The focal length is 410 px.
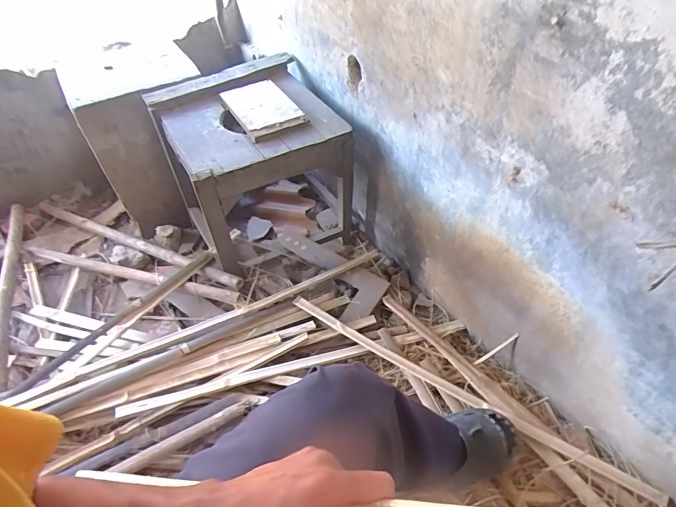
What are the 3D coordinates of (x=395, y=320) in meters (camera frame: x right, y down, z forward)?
(0.159, 0.187, 1.148)

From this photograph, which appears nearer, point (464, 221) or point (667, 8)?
point (667, 8)

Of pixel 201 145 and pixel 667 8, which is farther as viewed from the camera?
pixel 201 145

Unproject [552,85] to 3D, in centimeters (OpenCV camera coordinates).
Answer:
(31.8, -24.9, 61.3)

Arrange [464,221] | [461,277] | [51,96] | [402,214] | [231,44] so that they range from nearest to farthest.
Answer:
[464,221] → [461,277] → [402,214] → [51,96] → [231,44]

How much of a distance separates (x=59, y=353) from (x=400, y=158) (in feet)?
3.318

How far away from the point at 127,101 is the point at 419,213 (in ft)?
2.725

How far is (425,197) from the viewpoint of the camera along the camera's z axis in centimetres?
100.6

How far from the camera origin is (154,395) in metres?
0.941

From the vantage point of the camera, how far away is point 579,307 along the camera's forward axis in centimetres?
74.7

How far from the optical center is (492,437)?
0.786 m

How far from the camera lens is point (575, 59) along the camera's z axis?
1.859 feet

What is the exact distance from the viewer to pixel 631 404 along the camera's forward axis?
743 millimetres

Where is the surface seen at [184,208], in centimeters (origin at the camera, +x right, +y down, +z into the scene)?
(-51.2, -14.9, 137.7)

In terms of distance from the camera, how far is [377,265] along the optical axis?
1274 mm

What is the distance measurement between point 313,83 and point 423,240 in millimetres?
565

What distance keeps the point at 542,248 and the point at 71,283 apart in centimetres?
125.3

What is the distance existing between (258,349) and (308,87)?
0.764 metres

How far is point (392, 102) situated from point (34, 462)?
898 mm

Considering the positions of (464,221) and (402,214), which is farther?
(402,214)

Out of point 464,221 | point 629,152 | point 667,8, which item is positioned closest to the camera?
point 667,8

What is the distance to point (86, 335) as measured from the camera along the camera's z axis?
1.084 m

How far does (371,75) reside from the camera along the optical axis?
0.990 m
